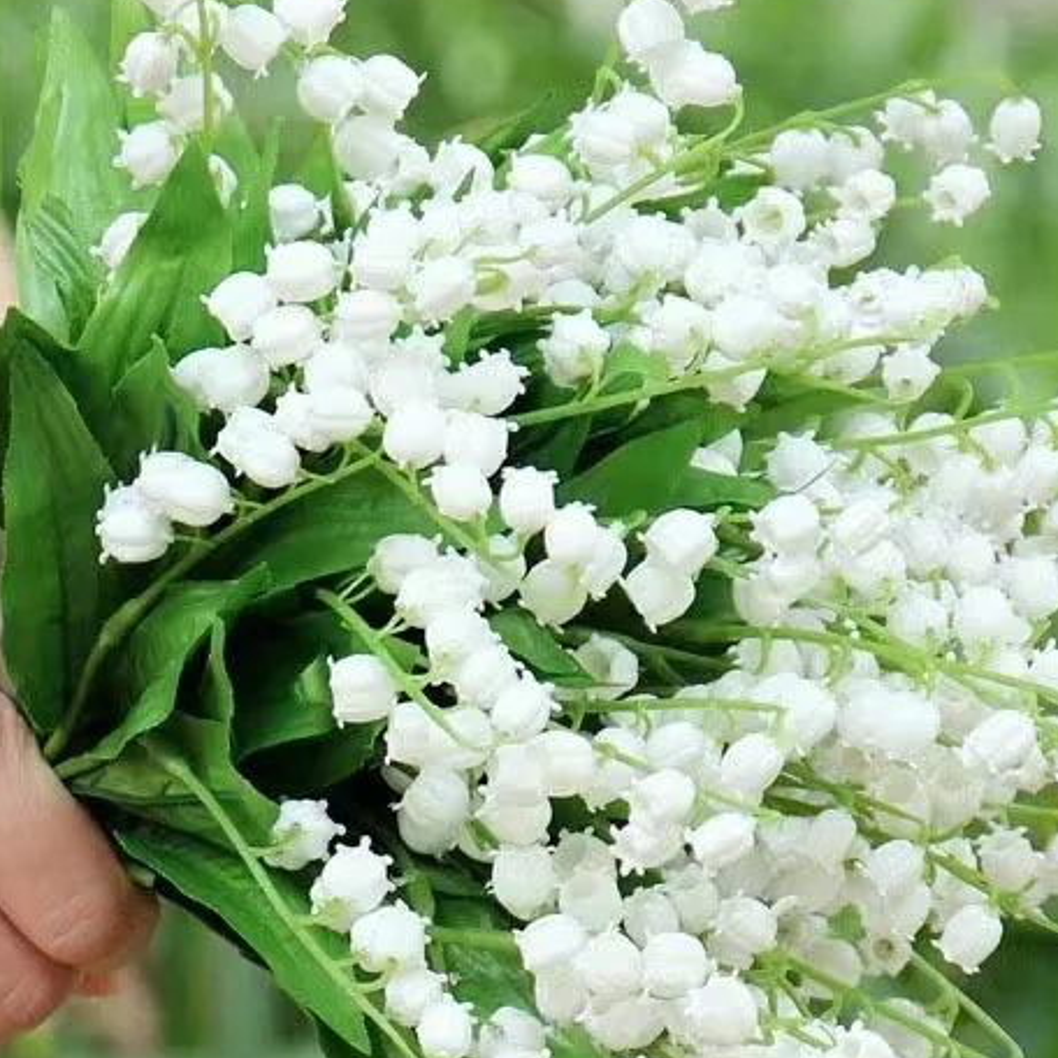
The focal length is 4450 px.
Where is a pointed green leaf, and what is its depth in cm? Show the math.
Position in the image: (52, 541)
Endpoints: (42, 356), (52, 727)
Span in pixels = √((52 − 42)² + (727 − 356)²) = 371 px
Physical span ≈ 5.6 cm
Distance from the camera = focal length × physical span ÷ span in pixels = 4450 × 5.6 ÷ 371 = 67.2 cm
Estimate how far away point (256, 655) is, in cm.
68.7
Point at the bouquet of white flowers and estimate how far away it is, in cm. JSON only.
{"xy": [435, 678], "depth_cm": 64.3}
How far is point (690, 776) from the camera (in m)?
0.644
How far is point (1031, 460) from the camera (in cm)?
68.2
